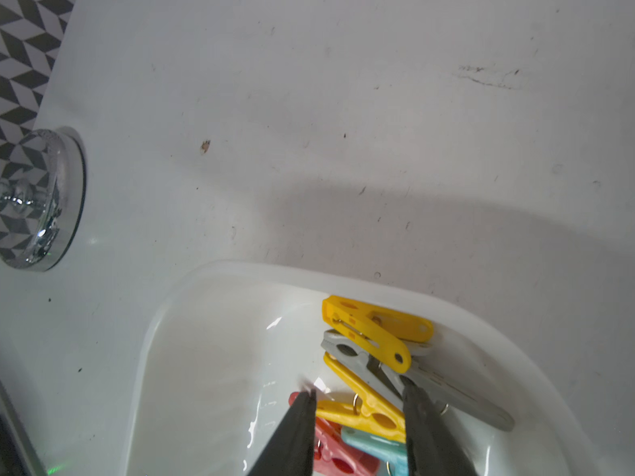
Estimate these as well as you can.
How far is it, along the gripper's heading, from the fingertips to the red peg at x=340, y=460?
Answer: 1.5 cm
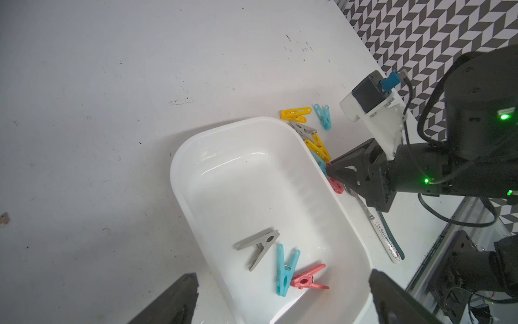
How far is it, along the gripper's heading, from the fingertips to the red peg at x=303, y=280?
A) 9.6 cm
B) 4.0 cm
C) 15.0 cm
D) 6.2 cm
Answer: A) 9.6 cm
